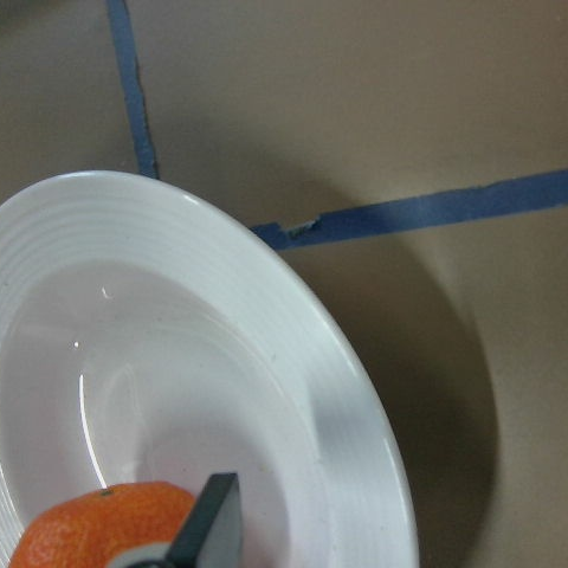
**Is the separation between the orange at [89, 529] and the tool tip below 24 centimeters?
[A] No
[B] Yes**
[B] Yes

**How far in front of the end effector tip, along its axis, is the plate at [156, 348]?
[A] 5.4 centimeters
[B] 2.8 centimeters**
[A] 5.4 centimeters

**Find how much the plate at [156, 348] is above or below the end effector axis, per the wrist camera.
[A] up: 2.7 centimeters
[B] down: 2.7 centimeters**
[A] up: 2.7 centimeters

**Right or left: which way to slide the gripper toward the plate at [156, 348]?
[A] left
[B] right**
[A] left

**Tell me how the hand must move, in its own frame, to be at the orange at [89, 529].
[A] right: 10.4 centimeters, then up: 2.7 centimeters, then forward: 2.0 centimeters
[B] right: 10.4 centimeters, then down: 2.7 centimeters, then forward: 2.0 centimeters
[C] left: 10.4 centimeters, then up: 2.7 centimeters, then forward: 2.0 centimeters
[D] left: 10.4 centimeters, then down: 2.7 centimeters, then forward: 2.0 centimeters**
[D] left: 10.4 centimeters, then down: 2.7 centimeters, then forward: 2.0 centimeters

